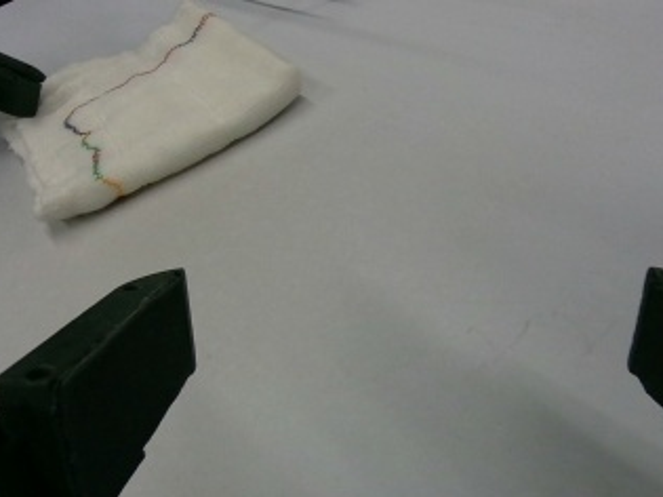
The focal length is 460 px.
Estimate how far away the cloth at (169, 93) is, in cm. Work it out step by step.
True span ≈ 13.9 cm
Endpoints: (27, 172), (258, 45)
Span in pixels = √((258 - 27)² + (172 - 45)²) = 264 px
Depth = focal length × true span / span in pixels = 460 × 13.9 / 264 = 24.2 cm
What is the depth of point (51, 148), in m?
0.241
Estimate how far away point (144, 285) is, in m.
0.083
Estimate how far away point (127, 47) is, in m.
0.342
